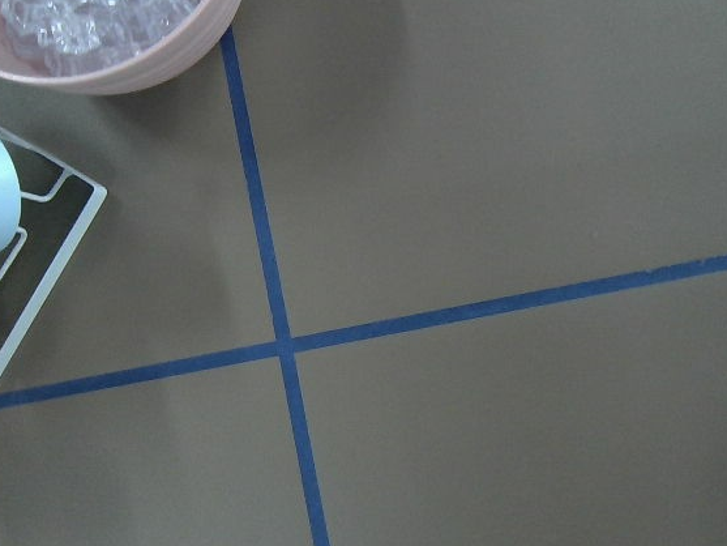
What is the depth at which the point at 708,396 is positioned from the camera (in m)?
0.37

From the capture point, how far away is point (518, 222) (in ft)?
1.26

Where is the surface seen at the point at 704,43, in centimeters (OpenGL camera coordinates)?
(21.7, 14.6, -37.9)

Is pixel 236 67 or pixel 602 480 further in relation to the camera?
pixel 236 67

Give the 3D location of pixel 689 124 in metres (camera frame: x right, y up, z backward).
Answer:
(0.206, 0.094, -0.377)

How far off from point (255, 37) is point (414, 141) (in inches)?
5.02

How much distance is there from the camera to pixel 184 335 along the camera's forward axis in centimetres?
39.8

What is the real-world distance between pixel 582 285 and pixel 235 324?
223mm

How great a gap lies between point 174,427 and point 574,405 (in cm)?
25.5

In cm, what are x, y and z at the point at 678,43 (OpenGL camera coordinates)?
(20.0, 14.6, -38.0)

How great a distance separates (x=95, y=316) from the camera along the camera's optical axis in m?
0.40

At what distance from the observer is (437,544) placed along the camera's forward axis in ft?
1.24

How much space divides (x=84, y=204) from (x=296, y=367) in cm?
17.7

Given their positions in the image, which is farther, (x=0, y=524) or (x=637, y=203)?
(x=0, y=524)

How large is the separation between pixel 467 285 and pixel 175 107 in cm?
22.6

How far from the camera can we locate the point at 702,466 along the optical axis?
0.37m

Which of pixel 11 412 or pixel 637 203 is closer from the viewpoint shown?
pixel 637 203

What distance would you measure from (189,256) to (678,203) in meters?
0.31

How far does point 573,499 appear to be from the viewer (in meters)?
0.37

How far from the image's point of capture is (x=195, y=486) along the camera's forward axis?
1.289ft

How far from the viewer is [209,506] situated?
1.284 feet
